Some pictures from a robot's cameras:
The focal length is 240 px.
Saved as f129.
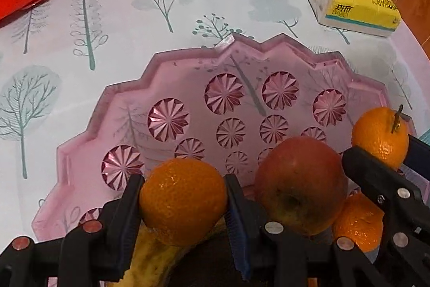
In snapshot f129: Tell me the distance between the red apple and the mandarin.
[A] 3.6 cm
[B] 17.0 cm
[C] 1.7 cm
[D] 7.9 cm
D
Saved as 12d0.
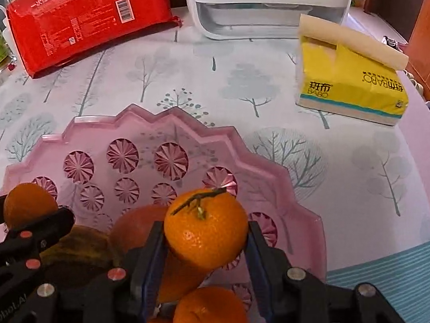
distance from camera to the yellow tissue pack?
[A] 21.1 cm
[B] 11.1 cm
A
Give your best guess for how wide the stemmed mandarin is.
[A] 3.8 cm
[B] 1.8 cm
A
